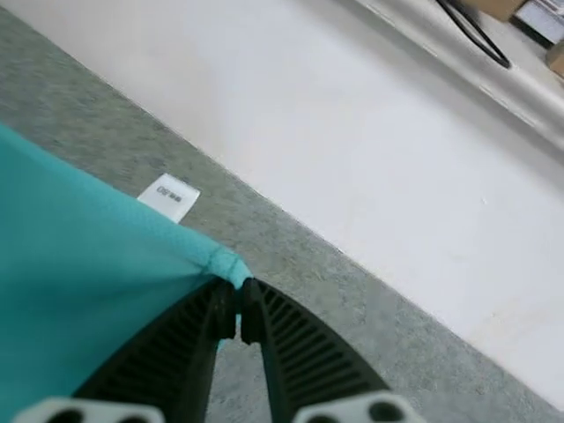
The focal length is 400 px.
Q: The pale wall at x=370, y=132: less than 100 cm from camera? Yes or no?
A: yes
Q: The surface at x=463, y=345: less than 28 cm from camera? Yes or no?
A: no
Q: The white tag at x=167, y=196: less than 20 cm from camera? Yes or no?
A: no
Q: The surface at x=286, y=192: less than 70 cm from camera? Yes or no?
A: yes
